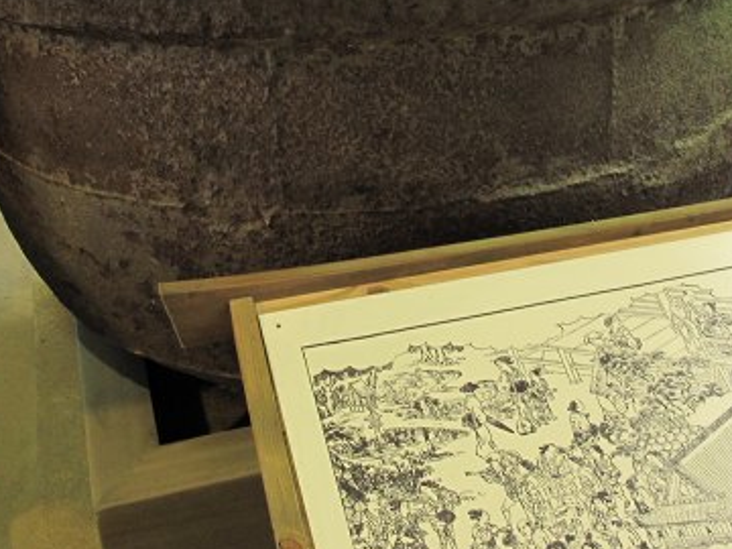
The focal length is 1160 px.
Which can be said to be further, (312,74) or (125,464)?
(125,464)

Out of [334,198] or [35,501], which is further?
[35,501]

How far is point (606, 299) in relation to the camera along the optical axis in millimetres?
1249

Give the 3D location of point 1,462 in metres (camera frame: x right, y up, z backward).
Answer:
(-0.73, -0.38, -2.42)

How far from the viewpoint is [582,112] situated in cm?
139

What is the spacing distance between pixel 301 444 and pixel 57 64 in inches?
23.7

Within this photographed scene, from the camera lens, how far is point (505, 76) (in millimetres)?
1334

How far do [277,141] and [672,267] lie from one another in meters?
0.48

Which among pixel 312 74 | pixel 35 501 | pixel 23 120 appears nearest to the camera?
pixel 312 74

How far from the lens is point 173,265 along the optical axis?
1519 mm

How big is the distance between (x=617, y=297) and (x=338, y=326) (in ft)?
1.00

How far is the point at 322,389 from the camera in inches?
46.2

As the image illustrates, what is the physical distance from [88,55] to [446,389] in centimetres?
60

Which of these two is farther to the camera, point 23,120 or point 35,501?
point 35,501

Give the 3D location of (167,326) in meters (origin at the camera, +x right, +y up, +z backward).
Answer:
(-0.27, -0.07, -1.61)

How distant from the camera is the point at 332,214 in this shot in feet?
4.65

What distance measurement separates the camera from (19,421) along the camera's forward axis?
8.29 ft

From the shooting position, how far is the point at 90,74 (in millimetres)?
1407

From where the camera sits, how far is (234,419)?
1.99 m

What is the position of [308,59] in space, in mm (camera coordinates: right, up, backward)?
(-65, 242, -1301)

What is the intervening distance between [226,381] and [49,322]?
3.98ft

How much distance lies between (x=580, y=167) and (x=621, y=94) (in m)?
0.10

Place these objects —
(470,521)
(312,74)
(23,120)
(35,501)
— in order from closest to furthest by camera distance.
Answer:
(470,521)
(312,74)
(23,120)
(35,501)
